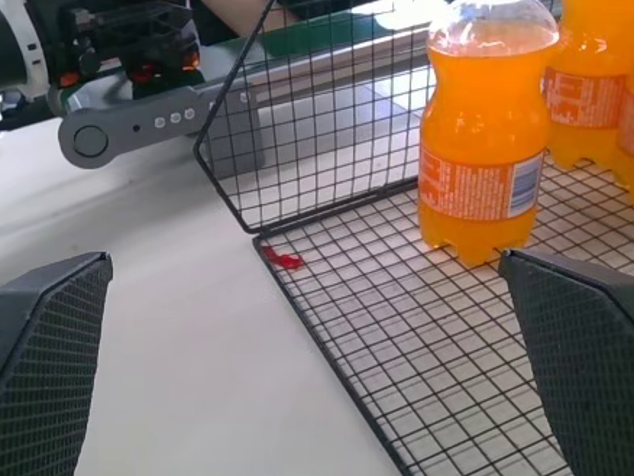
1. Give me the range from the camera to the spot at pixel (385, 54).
Around 45.7 centimetres.
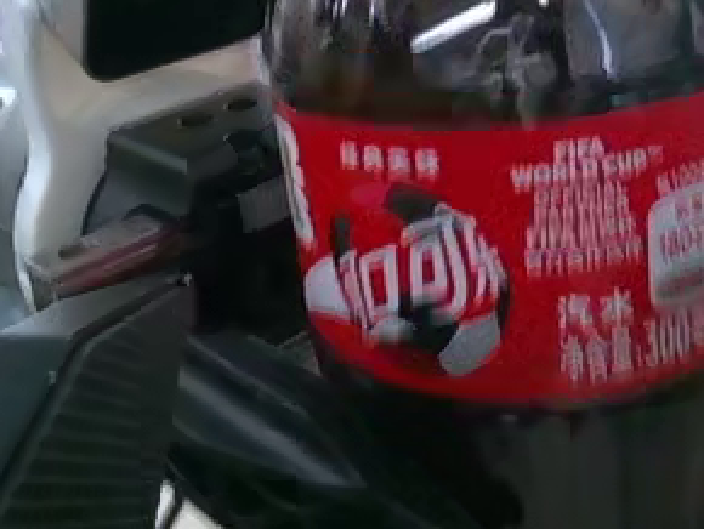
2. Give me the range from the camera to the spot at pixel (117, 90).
Around 17.0 centimetres.
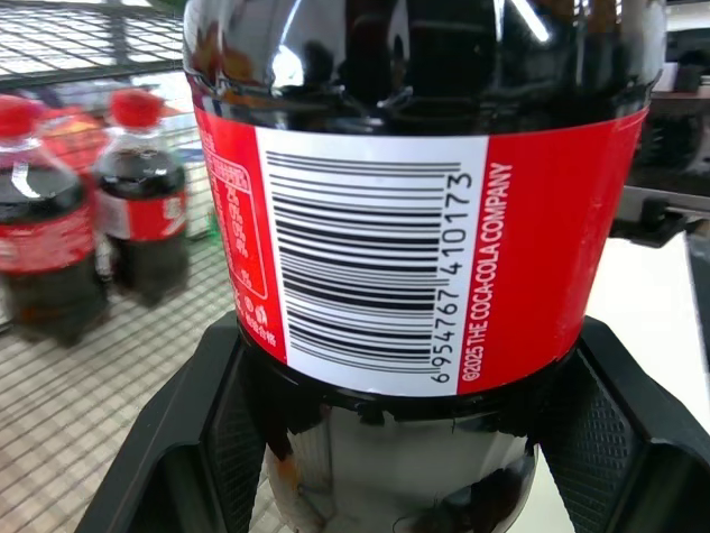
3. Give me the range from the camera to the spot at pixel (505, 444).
Around 6.9 centimetres.
